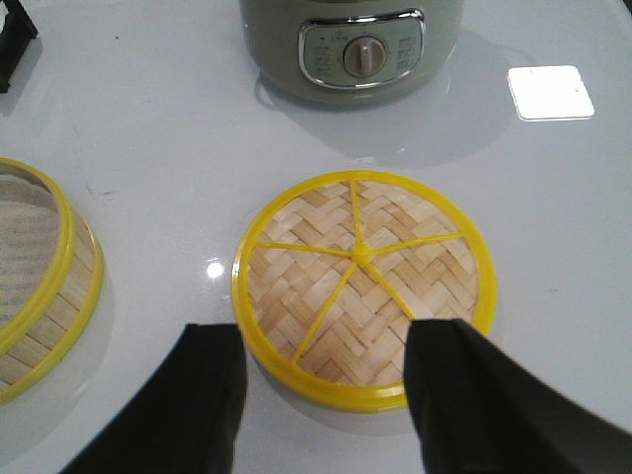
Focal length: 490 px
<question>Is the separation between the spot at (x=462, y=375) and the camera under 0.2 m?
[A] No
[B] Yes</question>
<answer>B</answer>
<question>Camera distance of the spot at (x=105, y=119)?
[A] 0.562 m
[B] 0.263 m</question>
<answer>A</answer>
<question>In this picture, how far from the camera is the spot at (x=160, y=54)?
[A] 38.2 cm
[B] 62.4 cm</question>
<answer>B</answer>
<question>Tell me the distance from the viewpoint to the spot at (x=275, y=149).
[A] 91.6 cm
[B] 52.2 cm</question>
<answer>B</answer>
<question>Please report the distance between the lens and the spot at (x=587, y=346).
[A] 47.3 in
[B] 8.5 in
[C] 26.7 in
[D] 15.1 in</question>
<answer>D</answer>
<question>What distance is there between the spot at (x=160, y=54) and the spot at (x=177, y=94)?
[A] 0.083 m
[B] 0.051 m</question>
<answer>A</answer>
